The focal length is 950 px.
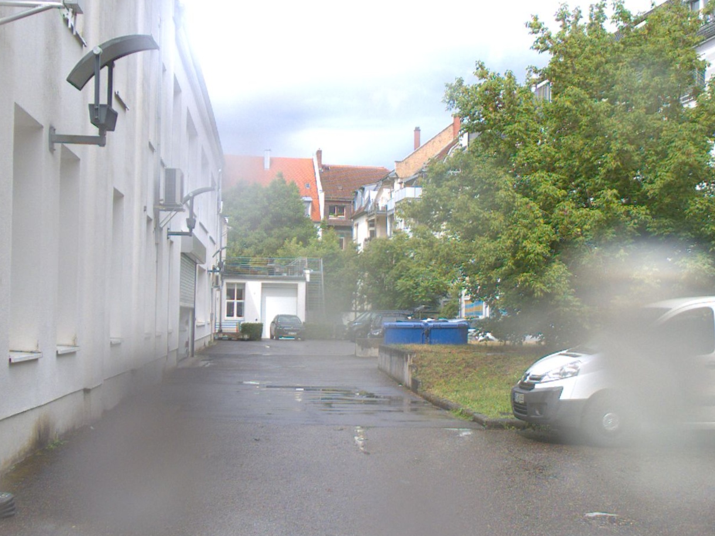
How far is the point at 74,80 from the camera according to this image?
11123 millimetres

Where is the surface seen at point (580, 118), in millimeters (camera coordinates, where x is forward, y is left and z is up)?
(23384, -5425, 3465)

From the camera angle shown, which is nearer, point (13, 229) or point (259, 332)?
point (13, 229)

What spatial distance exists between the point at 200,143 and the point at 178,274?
8.69 meters

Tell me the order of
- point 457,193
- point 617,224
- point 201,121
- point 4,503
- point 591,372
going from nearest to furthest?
1. point 4,503
2. point 591,372
3. point 617,224
4. point 457,193
5. point 201,121

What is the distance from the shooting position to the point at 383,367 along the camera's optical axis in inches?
1045

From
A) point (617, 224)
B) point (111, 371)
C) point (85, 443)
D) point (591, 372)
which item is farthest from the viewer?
point (617, 224)

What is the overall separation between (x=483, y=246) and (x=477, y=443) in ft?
40.4

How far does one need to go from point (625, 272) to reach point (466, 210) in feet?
12.5

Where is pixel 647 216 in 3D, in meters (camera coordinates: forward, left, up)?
(19.08, -5.77, 0.97)

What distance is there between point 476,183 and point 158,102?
8.66 meters

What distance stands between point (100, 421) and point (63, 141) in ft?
12.3

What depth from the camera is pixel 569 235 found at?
20734mm

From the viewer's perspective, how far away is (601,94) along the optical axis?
2211 centimetres

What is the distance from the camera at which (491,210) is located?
2194cm

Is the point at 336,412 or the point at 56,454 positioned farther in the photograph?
the point at 336,412

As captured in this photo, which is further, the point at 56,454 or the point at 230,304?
the point at 230,304

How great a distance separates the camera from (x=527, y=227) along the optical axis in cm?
1961

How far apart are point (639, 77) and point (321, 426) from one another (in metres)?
11.2

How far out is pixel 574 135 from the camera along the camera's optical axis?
22.8 m

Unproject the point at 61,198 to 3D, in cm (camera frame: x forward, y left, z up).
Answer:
(1160, 366, 82)

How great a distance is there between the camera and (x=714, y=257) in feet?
63.4

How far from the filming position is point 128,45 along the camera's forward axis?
1040 centimetres
